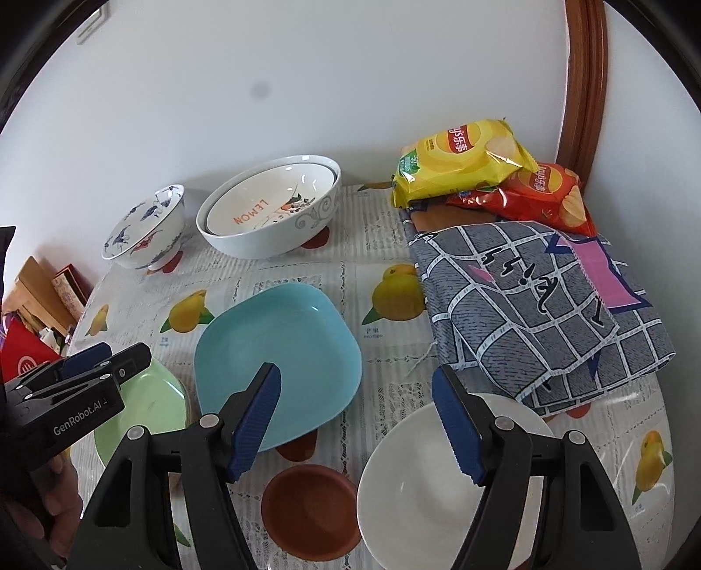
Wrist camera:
Report the depth value at the spot at pixel (430, 96). Answer in cm. A rough figure will do.
roughly 31 cm
Let me know the depth of the spot at pixel (219, 293). Answer in cm. A rough figure will do.
roughly 29 cm
depth from camera for the spot at pixel (319, 221)
Answer in cm. A rough figure will do.
roughly 28 cm
Estimate the distance that separates the spot at pixel (430, 96) and the spot at pixel (319, 221). Answer in cm. A rough figure will do.
roughly 27 cm
Depth-wise, the spot at pixel (579, 204) or the spot at pixel (480, 458): which comes first?
the spot at pixel (480, 458)
